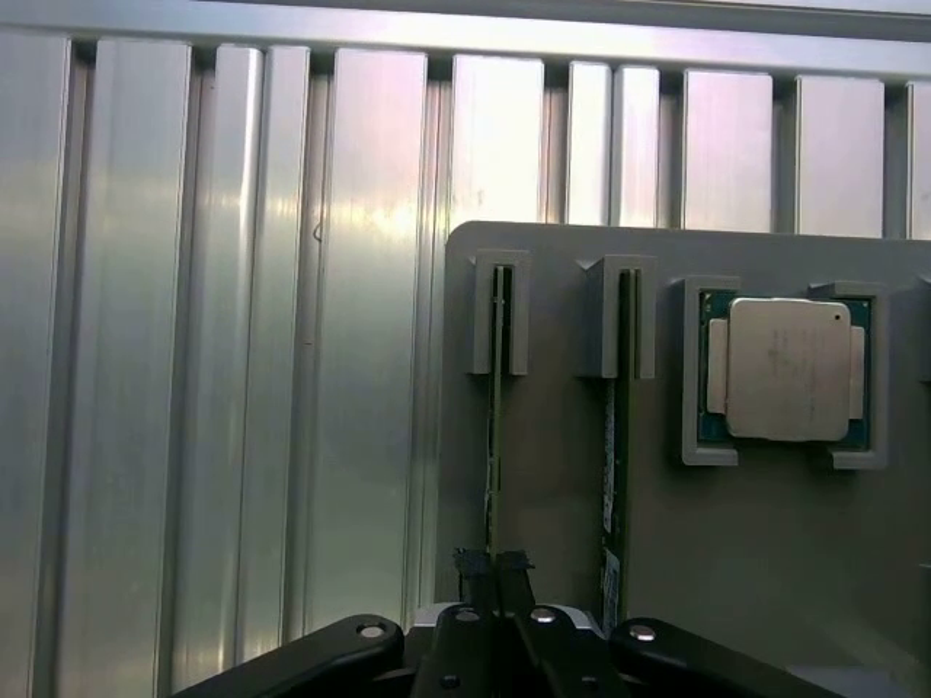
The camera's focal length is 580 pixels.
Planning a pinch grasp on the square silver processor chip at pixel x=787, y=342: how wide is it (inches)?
Close to 1.5 in.
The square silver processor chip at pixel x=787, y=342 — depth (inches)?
Estimated at 6.8 in.
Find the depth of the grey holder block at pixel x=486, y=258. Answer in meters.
About 0.163 m.
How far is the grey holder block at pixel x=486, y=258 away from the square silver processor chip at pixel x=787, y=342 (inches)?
Around 3.7 in.
